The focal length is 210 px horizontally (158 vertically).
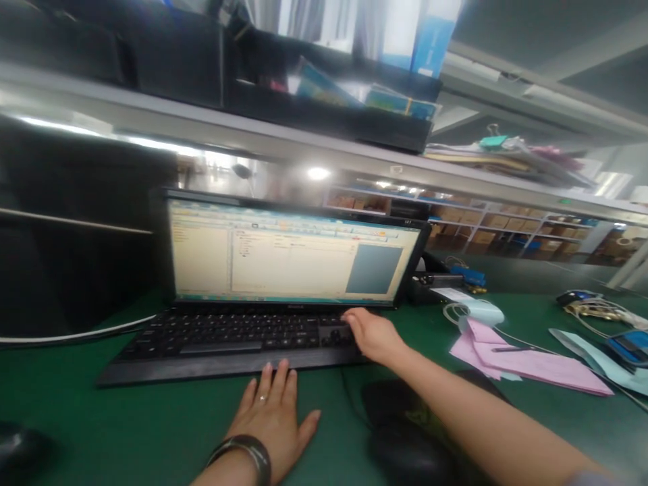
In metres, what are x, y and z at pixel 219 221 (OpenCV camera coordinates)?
(-0.159, -0.045, 0.366)

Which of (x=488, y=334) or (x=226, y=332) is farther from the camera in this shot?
(x=488, y=334)

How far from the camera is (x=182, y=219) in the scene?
0.363 metres

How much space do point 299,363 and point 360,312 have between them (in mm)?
150

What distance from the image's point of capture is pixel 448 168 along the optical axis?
0.329m

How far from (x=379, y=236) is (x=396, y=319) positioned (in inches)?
13.27

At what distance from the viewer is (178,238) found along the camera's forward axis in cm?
37.6

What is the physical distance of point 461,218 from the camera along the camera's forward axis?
473.7 cm

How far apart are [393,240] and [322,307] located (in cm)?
26.1

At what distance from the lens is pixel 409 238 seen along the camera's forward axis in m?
0.391

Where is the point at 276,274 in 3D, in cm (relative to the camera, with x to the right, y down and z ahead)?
(-8.4, 7.6, 41.1)

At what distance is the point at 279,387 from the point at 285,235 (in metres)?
0.304

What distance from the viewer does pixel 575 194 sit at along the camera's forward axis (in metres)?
0.361

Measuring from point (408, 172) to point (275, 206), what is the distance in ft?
0.751

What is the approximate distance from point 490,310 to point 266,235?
0.532 m

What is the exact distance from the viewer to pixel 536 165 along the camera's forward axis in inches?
11.31

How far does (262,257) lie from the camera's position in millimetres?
396

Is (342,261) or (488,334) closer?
(342,261)

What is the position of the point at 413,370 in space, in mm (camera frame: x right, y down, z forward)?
(119, 226, 267)

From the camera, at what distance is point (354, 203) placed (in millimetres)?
4285
